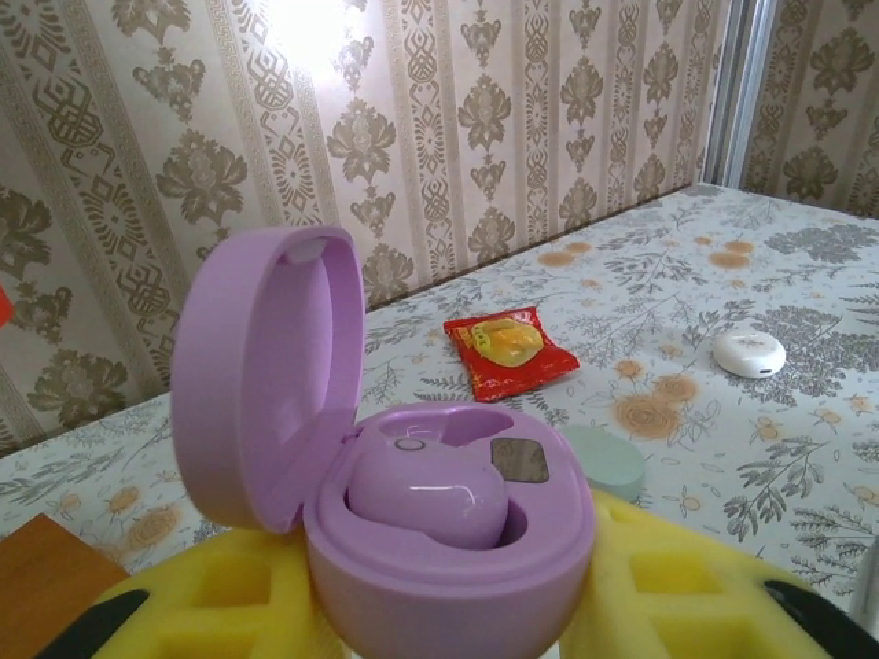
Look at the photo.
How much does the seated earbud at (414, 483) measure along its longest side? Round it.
I'd say 2 cm.
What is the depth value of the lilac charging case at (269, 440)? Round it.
Roughly 8 cm from the viewpoint.
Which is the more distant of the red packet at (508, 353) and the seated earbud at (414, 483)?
The red packet.
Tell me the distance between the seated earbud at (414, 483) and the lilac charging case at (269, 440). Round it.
Straight line: 3 cm.
